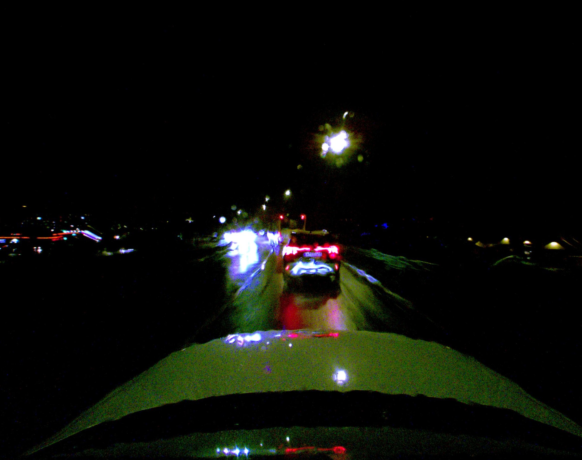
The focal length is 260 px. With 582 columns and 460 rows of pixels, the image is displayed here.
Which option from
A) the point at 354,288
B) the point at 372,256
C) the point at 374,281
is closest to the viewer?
the point at 354,288

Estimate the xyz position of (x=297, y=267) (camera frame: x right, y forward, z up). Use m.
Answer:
(0.17, 7.07, -0.99)

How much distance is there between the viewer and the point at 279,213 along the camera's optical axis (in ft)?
74.2

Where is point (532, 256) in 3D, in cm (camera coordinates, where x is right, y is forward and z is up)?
(600, 615, -64)

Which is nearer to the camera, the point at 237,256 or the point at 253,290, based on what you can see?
the point at 253,290

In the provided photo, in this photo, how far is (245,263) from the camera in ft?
43.7

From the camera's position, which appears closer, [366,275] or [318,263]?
[318,263]

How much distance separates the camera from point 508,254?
692 centimetres

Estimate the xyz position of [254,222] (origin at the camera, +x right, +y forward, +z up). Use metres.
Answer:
(-10.52, 76.68, 2.11)

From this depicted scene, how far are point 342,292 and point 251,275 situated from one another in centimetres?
374

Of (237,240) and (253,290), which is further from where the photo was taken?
(237,240)

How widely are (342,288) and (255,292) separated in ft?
7.43

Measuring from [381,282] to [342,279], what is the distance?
108 cm

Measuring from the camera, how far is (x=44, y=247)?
9.87 metres

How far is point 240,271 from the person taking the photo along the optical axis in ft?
34.3

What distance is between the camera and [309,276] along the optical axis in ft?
23.3

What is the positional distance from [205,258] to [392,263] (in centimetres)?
1118

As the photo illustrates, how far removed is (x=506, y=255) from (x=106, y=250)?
1571cm

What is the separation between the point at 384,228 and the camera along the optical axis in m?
56.5

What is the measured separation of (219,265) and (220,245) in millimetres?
12659

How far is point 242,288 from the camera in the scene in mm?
7176

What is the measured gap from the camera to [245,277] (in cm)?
897

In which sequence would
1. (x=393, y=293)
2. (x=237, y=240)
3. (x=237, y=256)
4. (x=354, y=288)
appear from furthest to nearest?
(x=237, y=240) > (x=237, y=256) > (x=354, y=288) > (x=393, y=293)
